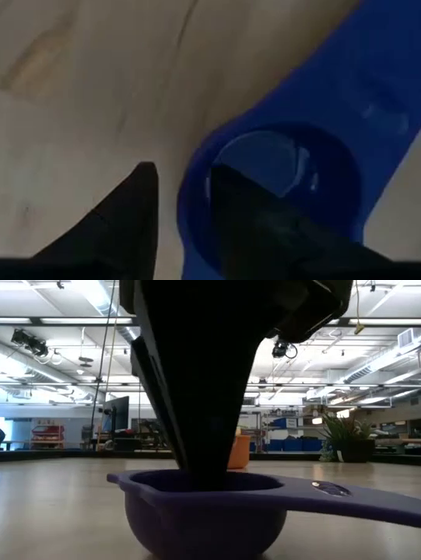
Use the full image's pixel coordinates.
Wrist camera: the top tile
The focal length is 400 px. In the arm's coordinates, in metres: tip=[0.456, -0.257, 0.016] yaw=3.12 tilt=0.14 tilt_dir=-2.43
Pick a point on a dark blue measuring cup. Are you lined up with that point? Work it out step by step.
Dark blue measuring cup: pixel (349, 126)
Spot straight below the gripper: (189, 182)
Gap right in the image ≈ 0.044 m
Gap up in the image ≈ 0.017 m
Image right, in the arm's axes = (cos(yaw), sin(yaw)) = (cos(3.12), sin(3.12)) = (-1.000, 0.022)
Image up, in the arm's axes = (-sin(yaw), cos(yaw)) = (-0.022, -1.000)
Move = gap right × image right + gap up × image up = 0.044 × (-1.000, 0.022) + 0.017 × (-0.022, -1.000) = (-0.044, -0.016) m
New position = tip + move = (0.456, -0.257) + (-0.044, -0.016) = (0.412, -0.273) m
Length of the move = √((-0.044)² + (-0.016)²) = 0.047 m
Lined up (within 0.02 m)? 0.047 ≥ 0.02, so no
